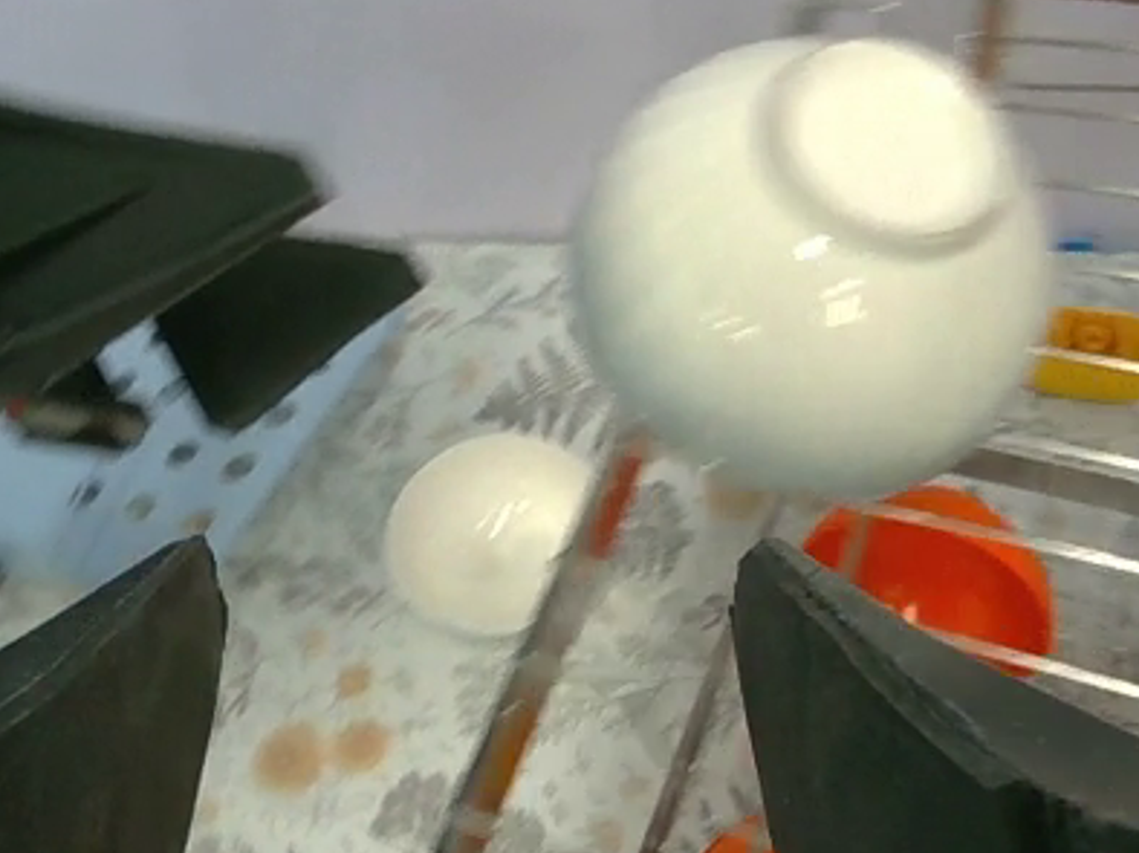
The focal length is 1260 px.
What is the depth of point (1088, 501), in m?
0.65
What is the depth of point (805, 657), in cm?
11.7
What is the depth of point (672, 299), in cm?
27.7
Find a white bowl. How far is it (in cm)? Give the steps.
Pixel: (813, 261)
Edges: (570, 258), (1050, 277)
Apparent size = √((1050 − 570)² + (277 − 258)²) = 480 px
Actual size ≈ 10.8 cm
Depth = focal length × actual size / apparent size = 1260 × 10.8 / 480 = 28.4 cm
